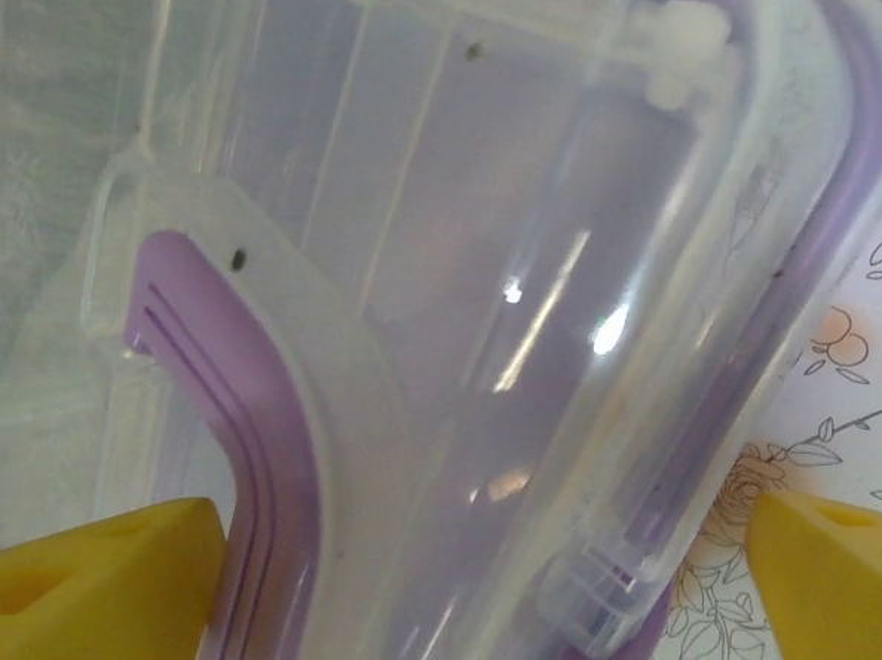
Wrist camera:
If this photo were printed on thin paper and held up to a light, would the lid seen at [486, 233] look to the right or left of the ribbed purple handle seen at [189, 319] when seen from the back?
left

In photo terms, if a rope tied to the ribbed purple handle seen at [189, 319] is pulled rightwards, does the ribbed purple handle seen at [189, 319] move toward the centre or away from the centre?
toward the centre

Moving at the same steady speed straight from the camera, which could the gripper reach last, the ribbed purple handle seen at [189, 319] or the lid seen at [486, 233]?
the lid

